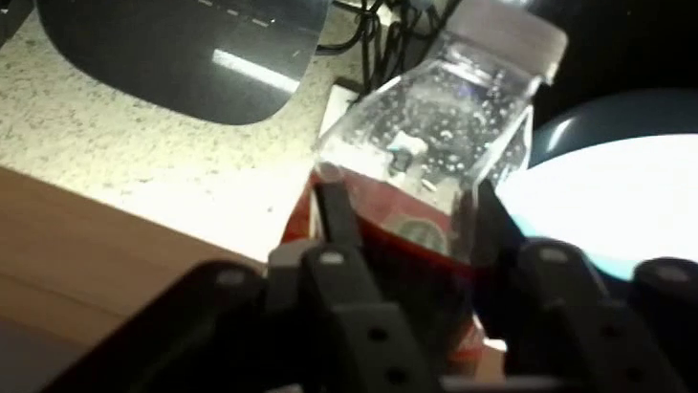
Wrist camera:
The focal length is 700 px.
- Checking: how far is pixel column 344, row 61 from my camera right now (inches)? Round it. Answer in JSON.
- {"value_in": 32}
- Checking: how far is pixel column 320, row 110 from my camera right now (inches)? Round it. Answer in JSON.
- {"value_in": 31}
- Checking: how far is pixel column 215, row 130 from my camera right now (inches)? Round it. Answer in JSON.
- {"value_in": 28}
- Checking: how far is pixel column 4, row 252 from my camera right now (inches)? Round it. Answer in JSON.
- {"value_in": 12}
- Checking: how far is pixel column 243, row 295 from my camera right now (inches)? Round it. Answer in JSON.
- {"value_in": 5}
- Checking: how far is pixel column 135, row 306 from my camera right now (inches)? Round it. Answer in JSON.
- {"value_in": 12}
